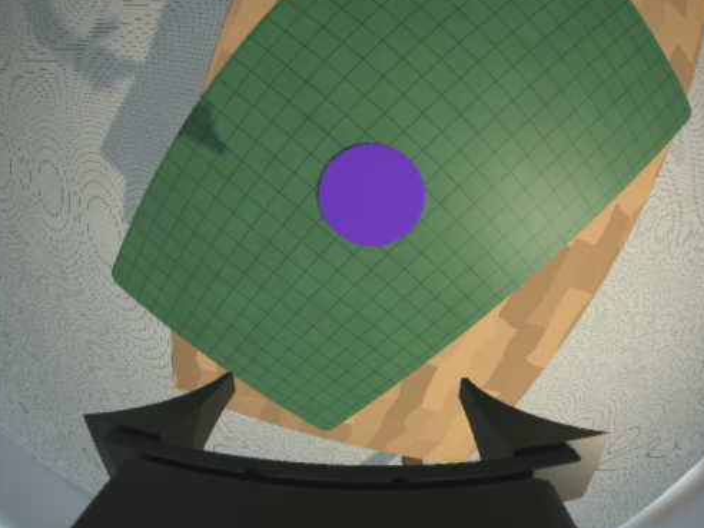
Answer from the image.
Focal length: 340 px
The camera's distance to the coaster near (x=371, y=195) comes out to 33.3 centimeters.
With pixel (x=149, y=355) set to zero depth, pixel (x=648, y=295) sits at -33.5 centimeters.
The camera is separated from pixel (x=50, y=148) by 112.0 centimeters.
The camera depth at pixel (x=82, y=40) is 92.5 centimeters.
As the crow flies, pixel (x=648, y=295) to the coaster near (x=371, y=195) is 167.6 centimeters.
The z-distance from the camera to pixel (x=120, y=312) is 145.4 centimeters.
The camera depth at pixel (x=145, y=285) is 40.0 centimeters.
